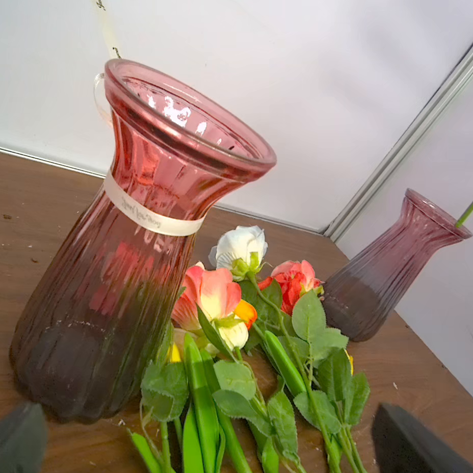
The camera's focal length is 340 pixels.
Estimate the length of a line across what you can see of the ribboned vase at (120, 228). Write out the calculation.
Real span ~ 21.7 cm
Edges: (21, 393), (202, 94)
Span in the image = sqrt((202 - 21)**2 + (393 - 94)**2) = 350 px
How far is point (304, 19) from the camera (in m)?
0.537
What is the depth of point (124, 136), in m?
0.161
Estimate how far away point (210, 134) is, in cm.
21.4
